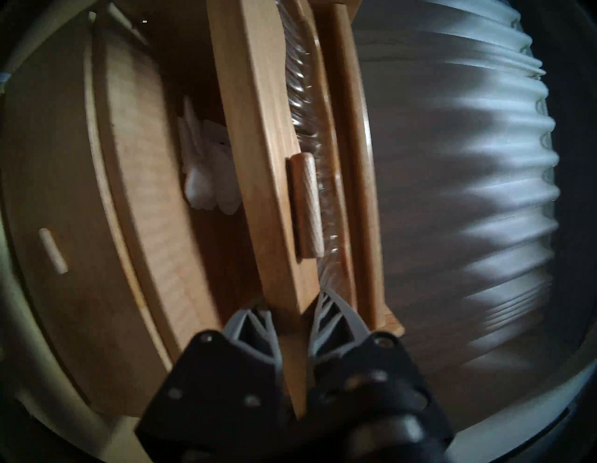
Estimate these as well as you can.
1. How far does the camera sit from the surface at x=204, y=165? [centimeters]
about 26 centimeters
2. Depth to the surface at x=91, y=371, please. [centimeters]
about 18 centimeters
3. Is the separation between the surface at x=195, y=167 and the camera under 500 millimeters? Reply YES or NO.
YES
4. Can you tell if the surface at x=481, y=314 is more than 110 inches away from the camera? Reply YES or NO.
NO
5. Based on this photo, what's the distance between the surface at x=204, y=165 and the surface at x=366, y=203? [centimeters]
about 19 centimeters
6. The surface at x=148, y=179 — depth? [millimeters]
about 178 millimeters
